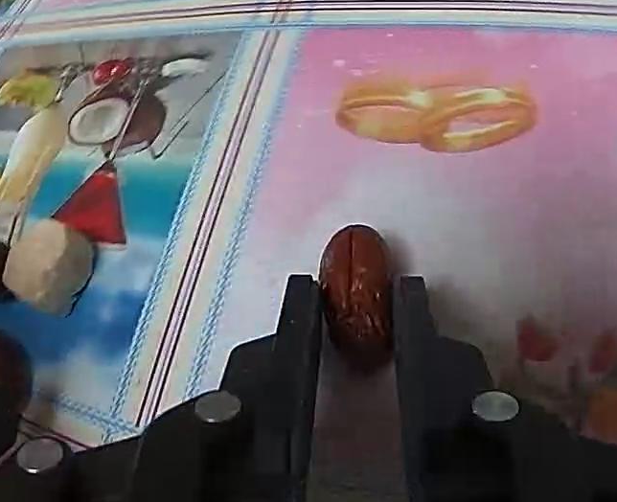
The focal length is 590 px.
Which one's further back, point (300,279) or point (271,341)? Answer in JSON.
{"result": "point (300,279)"}
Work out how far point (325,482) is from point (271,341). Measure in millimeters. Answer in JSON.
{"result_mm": 40}
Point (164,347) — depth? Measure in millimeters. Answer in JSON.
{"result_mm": 144}
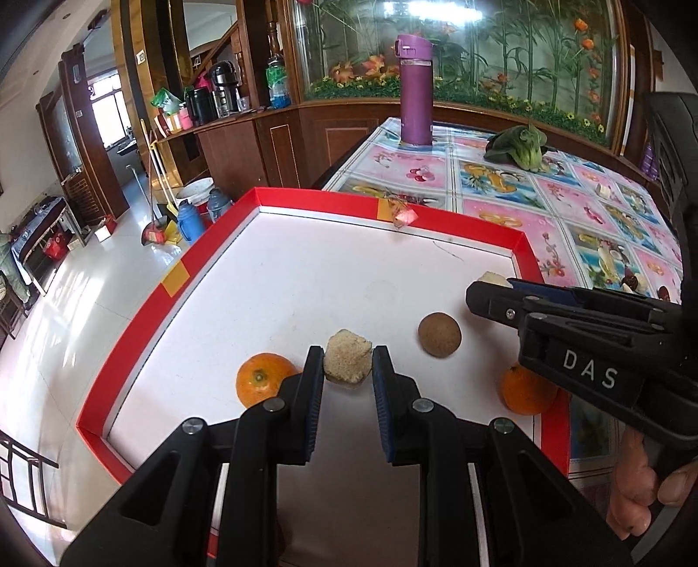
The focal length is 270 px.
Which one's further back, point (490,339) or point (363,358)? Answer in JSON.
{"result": "point (490,339)"}
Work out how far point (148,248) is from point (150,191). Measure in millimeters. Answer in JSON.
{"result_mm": 462}
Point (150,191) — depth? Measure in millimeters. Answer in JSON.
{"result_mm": 1508}
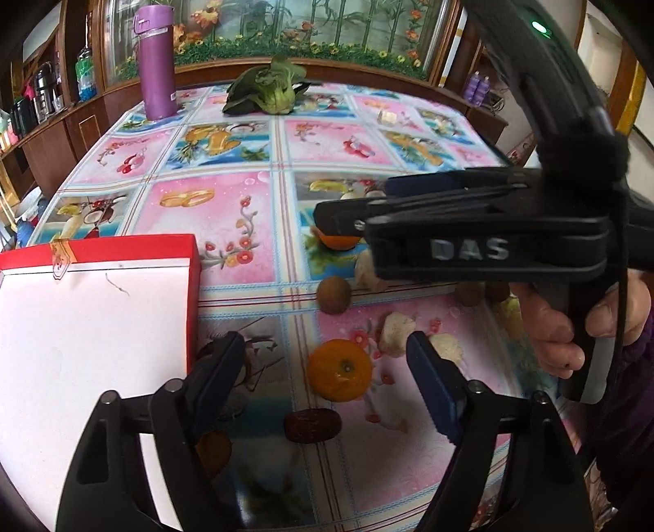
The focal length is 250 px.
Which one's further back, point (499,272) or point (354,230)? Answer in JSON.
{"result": "point (354,230)"}
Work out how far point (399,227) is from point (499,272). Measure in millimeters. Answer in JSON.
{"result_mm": 33}
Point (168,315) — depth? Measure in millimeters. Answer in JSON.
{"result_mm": 130}
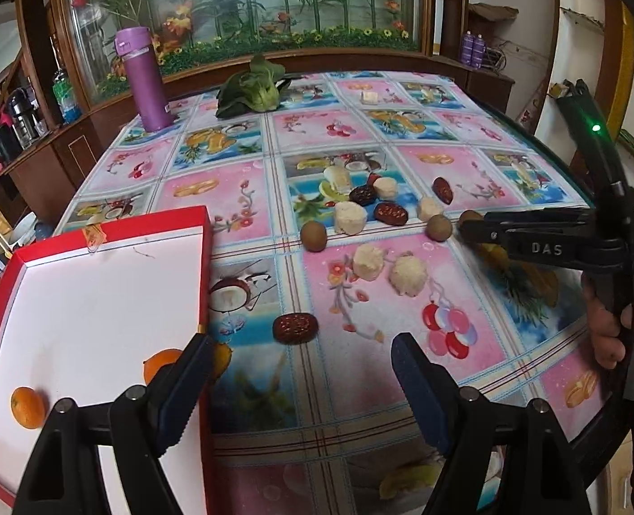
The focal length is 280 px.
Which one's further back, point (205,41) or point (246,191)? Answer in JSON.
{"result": "point (205,41)"}
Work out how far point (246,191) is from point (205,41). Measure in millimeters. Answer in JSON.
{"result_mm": 1230}
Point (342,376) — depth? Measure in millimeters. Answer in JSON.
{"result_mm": 151}
